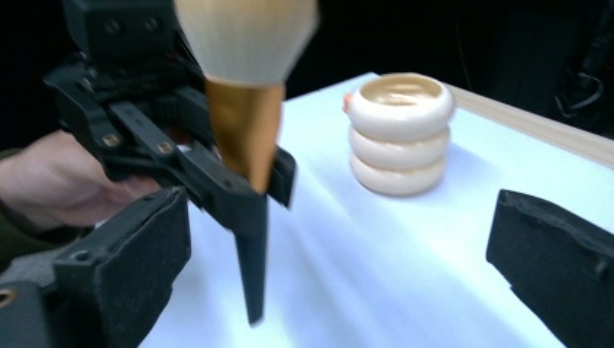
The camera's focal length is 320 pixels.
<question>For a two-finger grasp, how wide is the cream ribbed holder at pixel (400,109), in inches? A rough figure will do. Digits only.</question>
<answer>4</answer>
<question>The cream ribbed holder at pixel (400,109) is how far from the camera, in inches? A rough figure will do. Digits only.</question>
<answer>11</answer>
